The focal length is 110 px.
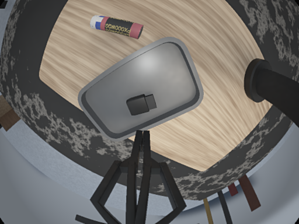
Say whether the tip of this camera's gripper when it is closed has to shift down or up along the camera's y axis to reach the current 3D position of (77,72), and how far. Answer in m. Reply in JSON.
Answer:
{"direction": "up", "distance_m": 0.096}

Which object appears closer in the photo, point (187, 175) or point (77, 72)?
point (77, 72)

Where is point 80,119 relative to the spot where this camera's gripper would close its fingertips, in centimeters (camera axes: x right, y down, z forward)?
(-12.7, -1.6, 4.1)

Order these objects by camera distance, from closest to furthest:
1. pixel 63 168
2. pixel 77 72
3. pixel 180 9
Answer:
pixel 180 9, pixel 77 72, pixel 63 168

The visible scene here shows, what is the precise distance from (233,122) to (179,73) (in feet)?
0.547

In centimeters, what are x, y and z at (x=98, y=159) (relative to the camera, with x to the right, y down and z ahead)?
(-13.2, 12.3, 25.5)

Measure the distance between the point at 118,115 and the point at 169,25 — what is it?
163 millimetres

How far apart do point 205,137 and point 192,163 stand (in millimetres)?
90

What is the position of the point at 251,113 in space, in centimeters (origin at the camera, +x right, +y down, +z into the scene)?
(24.1, 0.3, 19.1)

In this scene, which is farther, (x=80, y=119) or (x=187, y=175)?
(x=187, y=175)

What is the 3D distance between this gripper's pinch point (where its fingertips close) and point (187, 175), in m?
0.249

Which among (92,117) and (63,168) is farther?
(63,168)

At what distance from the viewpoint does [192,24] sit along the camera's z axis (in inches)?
4.76

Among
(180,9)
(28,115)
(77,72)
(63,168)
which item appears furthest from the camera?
(63,168)

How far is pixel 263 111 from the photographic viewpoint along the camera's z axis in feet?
0.620

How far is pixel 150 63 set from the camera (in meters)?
0.149

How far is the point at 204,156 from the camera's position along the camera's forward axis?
0.250 m

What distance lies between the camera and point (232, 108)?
185 mm

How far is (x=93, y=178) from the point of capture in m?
1.867

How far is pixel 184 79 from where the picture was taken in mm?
159

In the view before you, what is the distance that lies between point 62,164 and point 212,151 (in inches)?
104.73

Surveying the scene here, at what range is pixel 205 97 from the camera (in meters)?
0.176

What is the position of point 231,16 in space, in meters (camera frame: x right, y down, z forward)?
(0.135, -0.157, 0.104)

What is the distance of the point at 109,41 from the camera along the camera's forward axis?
0.134 metres

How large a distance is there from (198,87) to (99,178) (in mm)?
2420

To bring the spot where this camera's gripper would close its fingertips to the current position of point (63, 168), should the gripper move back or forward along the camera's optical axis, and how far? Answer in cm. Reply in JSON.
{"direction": "forward", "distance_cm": 165.0}

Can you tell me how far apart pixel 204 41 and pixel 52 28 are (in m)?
0.258
